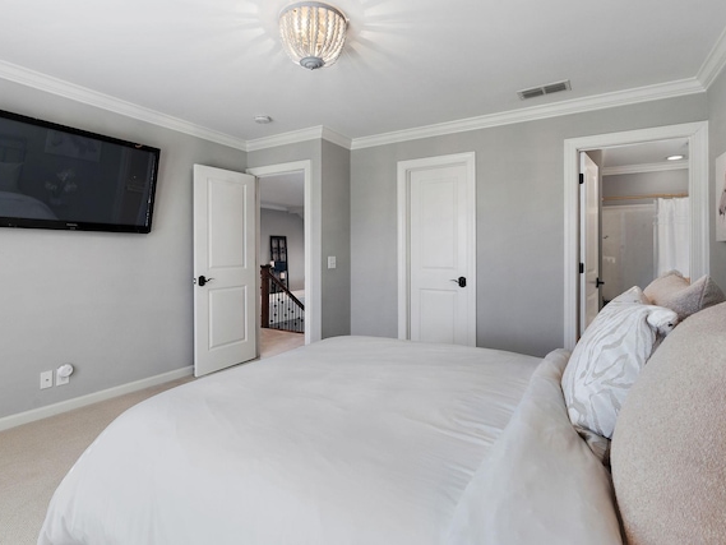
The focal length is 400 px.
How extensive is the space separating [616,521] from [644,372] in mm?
312

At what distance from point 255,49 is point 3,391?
275 cm

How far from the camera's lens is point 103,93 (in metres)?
2.97

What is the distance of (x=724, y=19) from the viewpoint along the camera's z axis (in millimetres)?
2154

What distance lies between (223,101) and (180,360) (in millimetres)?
2342

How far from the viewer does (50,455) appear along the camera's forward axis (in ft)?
7.50

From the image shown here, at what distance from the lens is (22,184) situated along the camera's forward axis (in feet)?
8.32

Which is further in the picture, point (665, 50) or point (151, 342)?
point (151, 342)

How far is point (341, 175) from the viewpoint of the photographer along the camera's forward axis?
4.13 metres

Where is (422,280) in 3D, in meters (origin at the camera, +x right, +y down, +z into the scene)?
(0.59, 0.08, 4.01)

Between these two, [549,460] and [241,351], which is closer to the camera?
[549,460]

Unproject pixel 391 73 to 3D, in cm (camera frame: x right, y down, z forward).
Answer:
(18, -134, 269)

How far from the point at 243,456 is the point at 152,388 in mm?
2893

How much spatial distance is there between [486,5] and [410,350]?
1761 mm

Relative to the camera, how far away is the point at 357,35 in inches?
87.6

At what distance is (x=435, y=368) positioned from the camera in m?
1.73

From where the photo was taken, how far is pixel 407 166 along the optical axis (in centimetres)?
398

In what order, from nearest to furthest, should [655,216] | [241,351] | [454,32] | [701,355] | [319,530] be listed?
[701,355], [319,530], [454,32], [241,351], [655,216]

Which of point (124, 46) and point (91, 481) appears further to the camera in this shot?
point (124, 46)

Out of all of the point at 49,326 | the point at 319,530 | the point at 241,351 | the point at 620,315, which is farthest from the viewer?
the point at 241,351

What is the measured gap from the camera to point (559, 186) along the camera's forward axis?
11.0 feet

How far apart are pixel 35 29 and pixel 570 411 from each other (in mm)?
3083

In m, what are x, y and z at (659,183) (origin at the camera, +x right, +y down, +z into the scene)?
(3.68, -1.11, 5.11)
